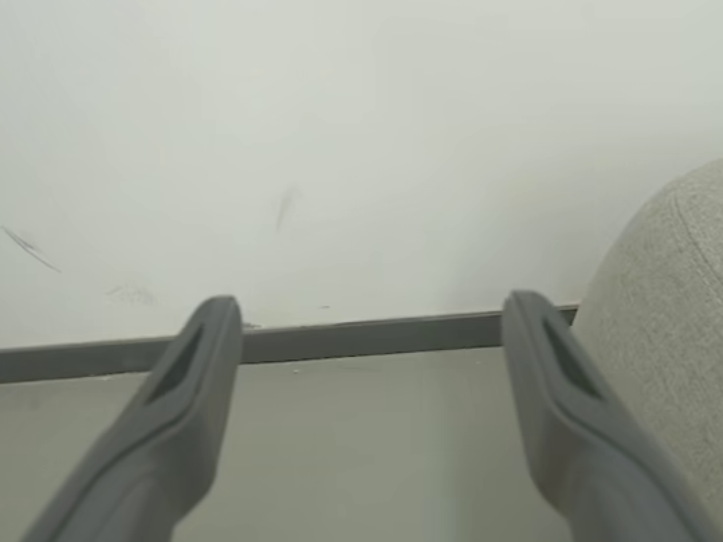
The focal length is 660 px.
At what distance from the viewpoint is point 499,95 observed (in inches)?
22.79

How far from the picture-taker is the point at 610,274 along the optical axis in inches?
13.92

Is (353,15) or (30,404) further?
(30,404)

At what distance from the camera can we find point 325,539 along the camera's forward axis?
563mm

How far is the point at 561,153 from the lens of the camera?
608mm

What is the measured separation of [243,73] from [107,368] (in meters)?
0.39

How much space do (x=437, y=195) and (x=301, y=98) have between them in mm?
153

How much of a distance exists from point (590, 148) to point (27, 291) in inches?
23.03

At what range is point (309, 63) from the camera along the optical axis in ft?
1.86

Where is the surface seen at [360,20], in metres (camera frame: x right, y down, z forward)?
(-0.001, -0.196, 0.547)

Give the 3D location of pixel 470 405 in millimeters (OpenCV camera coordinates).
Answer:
(113, 140, 679)

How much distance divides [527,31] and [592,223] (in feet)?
0.64

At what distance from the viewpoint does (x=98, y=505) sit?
0.234 ft

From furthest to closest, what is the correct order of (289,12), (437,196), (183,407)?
(437,196), (289,12), (183,407)

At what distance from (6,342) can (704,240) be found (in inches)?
28.51

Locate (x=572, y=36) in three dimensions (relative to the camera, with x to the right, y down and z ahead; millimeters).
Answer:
(166, -183, 550)

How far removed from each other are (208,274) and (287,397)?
157mm

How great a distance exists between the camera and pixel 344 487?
1.994 ft

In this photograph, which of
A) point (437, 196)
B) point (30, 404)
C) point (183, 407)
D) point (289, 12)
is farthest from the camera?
point (30, 404)

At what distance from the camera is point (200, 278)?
0.69m

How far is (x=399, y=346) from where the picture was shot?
0.74 metres

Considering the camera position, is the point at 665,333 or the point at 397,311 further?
the point at 397,311

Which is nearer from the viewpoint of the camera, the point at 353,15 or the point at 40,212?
the point at 353,15
